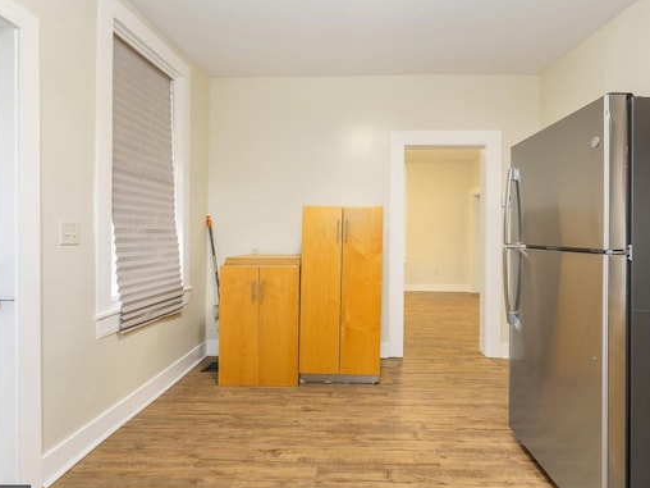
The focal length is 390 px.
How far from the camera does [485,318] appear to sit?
3.72 metres

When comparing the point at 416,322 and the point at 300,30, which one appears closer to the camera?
the point at 300,30

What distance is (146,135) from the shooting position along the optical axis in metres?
2.88

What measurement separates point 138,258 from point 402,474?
6.97ft

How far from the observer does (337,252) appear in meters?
3.14

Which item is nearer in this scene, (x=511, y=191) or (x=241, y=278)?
(x=511, y=191)

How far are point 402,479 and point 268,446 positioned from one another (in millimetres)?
766

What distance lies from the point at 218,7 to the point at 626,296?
281cm

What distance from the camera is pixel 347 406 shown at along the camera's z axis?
273 centimetres

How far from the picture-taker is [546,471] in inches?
70.8

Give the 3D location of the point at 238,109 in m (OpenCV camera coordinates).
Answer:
(-0.83, -1.31, 3.86)

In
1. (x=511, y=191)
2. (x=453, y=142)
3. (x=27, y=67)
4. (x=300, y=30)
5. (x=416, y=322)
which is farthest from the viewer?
(x=416, y=322)

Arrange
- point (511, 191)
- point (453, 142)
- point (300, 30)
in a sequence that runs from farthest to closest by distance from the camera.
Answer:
point (453, 142) → point (300, 30) → point (511, 191)

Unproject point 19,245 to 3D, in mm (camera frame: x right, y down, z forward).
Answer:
(-1299, 4, 1766)

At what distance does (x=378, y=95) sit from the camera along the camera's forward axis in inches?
147

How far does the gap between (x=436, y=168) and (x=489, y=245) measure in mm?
4947

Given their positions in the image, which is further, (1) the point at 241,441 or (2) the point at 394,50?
(2) the point at 394,50

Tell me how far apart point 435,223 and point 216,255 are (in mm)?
5591

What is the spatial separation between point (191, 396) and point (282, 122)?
8.28 feet

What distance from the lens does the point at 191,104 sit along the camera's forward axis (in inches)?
137

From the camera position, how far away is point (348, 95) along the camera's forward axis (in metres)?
3.76

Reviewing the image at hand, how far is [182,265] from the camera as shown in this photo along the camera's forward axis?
3.37m

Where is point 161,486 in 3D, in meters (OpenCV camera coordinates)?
(-0.76, 1.13, 1.90)
